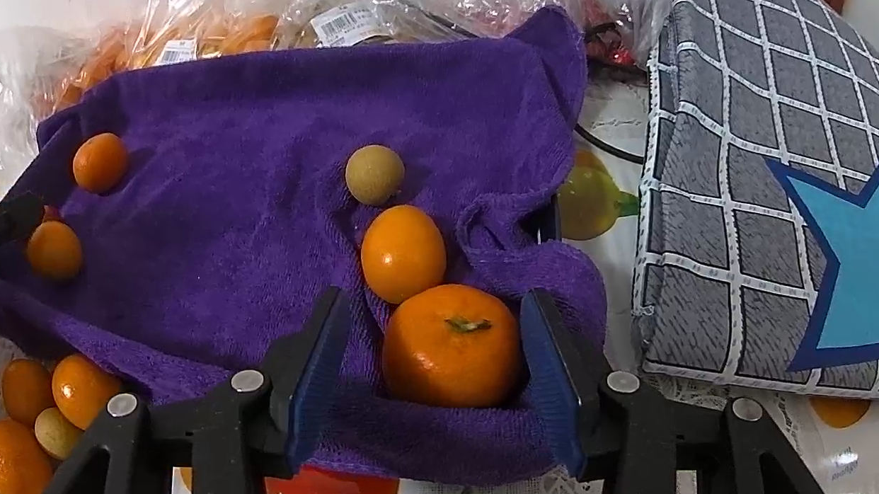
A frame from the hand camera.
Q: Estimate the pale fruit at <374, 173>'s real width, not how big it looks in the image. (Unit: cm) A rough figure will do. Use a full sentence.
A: Side to side, the width of the pale fruit at <374, 173> is about 3cm.
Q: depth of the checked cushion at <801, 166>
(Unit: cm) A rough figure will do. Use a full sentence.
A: The distance between the lens and the checked cushion at <801, 166> is 17cm.
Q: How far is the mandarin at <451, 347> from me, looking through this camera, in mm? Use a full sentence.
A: The mandarin at <451, 347> sits 112mm from the camera.
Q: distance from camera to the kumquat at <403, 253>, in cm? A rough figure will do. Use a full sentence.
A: The kumquat at <403, 253> sits 15cm from the camera.
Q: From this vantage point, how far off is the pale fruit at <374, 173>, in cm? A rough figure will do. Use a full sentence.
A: The pale fruit at <374, 173> has a depth from the camera of 19cm.
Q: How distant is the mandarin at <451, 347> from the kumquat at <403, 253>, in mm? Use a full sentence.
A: The straight-line distance between the kumquat at <403, 253> and the mandarin at <451, 347> is 45mm.
